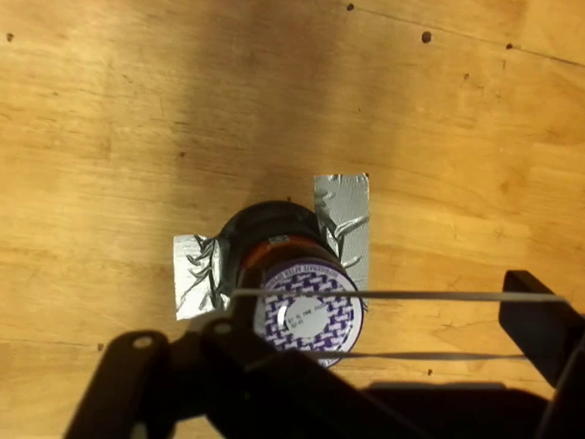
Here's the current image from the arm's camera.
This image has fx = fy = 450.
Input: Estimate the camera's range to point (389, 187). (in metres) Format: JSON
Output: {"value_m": 0.384}
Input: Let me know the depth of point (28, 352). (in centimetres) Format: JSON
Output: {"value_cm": 35.4}
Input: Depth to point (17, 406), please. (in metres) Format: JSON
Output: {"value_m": 0.357}
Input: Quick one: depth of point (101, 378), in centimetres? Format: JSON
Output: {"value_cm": 9.6}
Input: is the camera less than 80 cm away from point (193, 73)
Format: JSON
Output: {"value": true}
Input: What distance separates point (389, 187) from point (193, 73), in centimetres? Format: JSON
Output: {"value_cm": 18.5}
